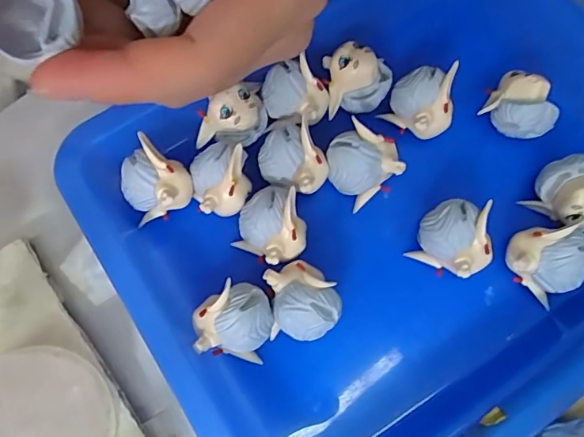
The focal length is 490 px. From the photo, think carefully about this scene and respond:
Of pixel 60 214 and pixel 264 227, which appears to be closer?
pixel 264 227

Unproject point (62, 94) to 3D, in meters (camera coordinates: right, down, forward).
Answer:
(-0.057, -0.031, 0.121)

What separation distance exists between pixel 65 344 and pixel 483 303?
6.36 inches

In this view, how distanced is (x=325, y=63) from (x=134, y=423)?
0.16 m

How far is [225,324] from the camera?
0.17 metres

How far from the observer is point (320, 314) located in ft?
0.55

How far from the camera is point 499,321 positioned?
0.619 ft

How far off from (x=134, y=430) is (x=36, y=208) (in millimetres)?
102

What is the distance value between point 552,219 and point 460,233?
0.05 metres

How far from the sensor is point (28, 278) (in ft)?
0.62

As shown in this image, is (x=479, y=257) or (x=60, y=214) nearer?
(x=479, y=257)

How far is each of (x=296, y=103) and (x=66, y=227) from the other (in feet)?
0.35

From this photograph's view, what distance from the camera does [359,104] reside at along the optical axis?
203mm

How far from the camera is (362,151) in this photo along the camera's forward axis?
186 mm

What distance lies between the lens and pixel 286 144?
0.19 m

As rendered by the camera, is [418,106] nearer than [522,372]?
No

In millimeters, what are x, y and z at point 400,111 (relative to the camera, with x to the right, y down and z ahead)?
(45, -44, 204)

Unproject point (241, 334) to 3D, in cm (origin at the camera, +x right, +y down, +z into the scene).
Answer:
(-1.7, 4.1, 16.7)

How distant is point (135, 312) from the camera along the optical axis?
0.17m

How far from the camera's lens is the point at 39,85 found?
4.74 inches

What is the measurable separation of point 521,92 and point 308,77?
8.4 cm
